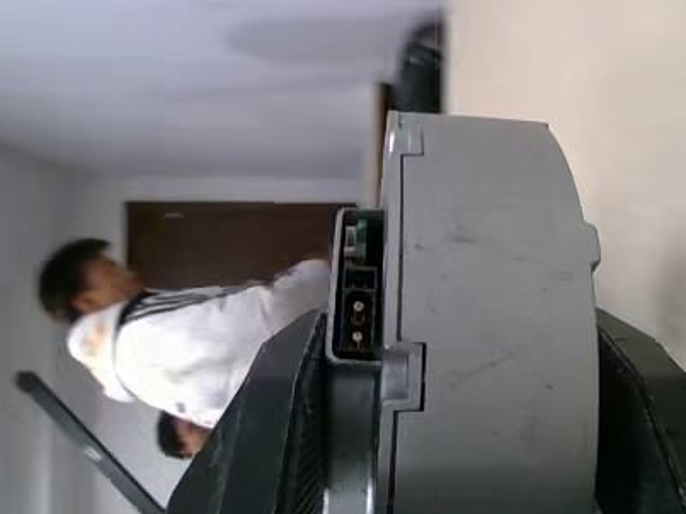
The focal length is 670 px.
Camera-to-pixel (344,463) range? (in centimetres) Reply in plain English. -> Pixel (344,463) lies at roughly 8.5 cm from the camera.
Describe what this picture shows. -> A scuffed grey casing with a two-pin connector sits between dark gripper jaws, while a blurry, sideways room behind it shows a person in a white top with dark stripes and part of another person.
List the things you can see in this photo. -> A grey casing with a two-pin connector, dark gripper jaws, two people, a dark brown panel, a dark bar and pale walls.
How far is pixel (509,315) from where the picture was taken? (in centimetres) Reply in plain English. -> In camera coordinates, pixel (509,315) has a depth of 7.7 cm.
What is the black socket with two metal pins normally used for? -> Making an electrical connection
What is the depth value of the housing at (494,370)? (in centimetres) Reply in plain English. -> The housing at (494,370) is at a depth of 7.4 cm.
